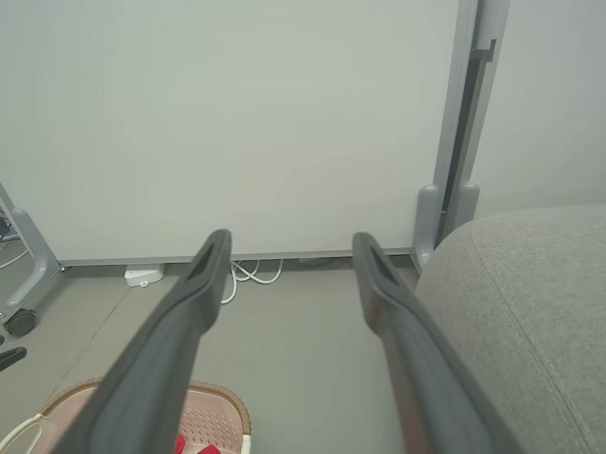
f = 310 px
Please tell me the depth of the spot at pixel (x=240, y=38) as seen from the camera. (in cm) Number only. 49.8
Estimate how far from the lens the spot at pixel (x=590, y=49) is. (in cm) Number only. 48.2
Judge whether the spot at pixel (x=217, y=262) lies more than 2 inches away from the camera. Yes.
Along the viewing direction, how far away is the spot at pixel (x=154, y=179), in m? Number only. 0.647
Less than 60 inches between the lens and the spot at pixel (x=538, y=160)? Yes.
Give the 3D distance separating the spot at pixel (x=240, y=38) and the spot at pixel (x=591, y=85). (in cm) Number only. 60.3
